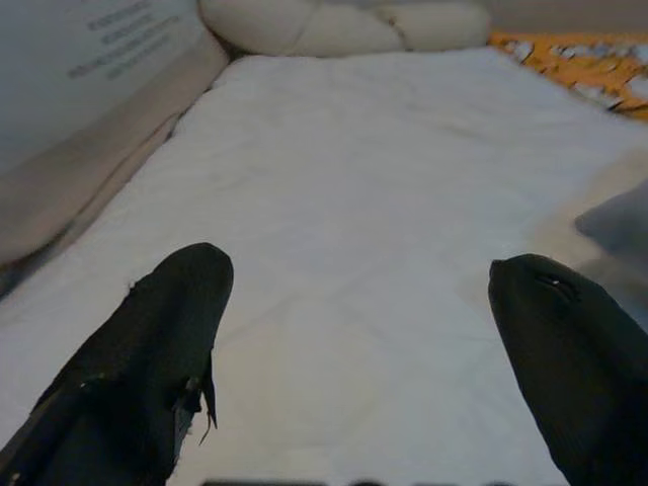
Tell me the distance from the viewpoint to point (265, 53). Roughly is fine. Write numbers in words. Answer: ninety-eight centimetres
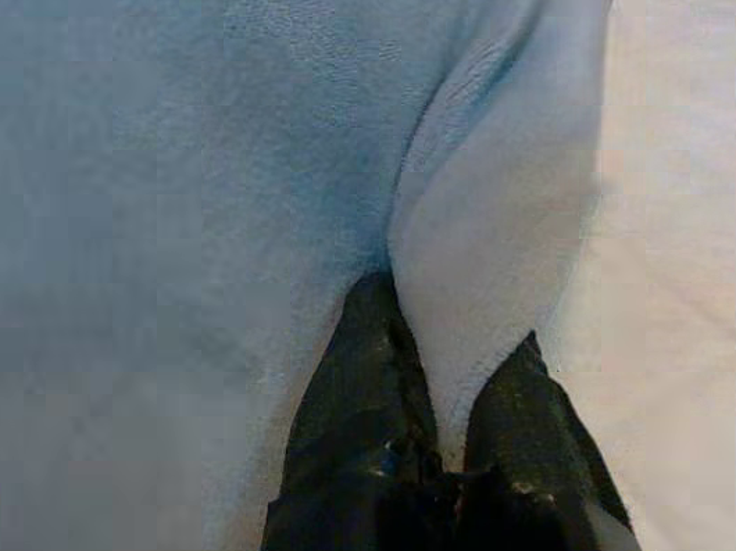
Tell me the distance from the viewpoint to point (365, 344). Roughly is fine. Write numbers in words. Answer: seven centimetres
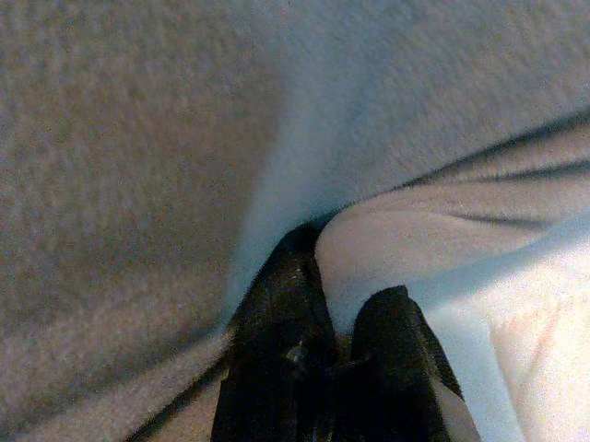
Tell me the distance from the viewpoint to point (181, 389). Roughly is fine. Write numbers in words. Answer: seven centimetres
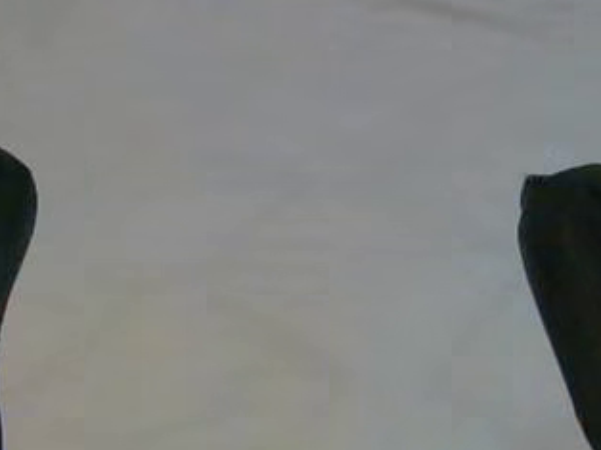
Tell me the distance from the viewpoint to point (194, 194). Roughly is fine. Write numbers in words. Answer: forty-two centimetres
